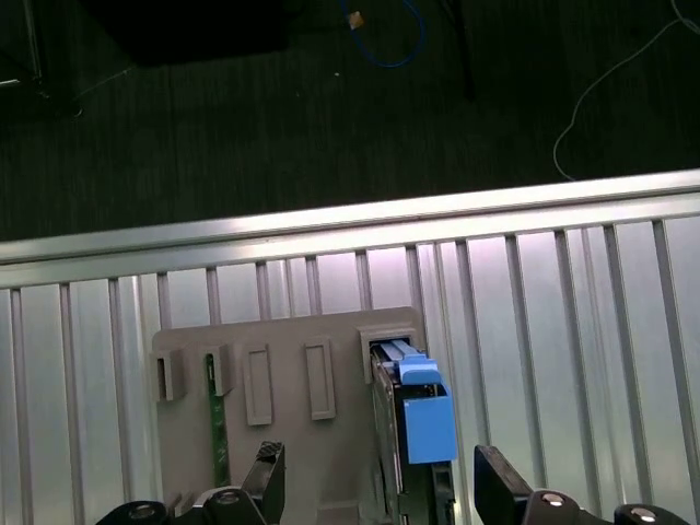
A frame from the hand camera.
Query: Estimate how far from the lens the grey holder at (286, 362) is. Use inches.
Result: 12.9 inches
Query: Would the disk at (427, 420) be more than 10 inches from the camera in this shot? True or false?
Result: false
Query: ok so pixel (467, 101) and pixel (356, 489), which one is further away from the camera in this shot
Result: pixel (467, 101)
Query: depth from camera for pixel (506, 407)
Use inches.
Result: 13.2 inches
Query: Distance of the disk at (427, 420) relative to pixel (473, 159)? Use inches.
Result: 42.2 inches
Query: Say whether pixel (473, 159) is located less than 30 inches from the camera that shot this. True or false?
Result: false
